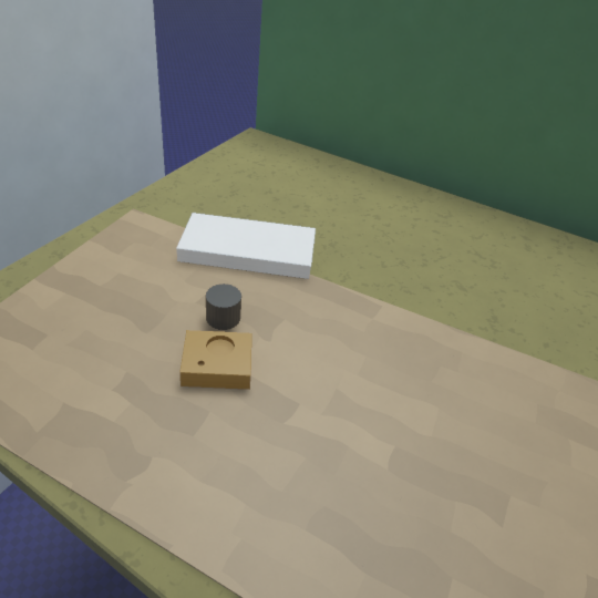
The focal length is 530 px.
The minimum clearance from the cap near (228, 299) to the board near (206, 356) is 2.1 centimeters.
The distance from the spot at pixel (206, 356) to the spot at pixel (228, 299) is 7.0 centimeters.
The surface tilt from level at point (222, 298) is 0 degrees.
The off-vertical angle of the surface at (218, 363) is 90 degrees.
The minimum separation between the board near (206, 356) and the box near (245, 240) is 11.9 centimeters.
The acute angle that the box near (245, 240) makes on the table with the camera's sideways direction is 5 degrees.
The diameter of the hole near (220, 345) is 2.7 centimeters.
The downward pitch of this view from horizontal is 41 degrees.
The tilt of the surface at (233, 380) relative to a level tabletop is 89 degrees.
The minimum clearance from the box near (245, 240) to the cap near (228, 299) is 6.5 centimeters.
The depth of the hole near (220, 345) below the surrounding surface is 0.6 centimeters.
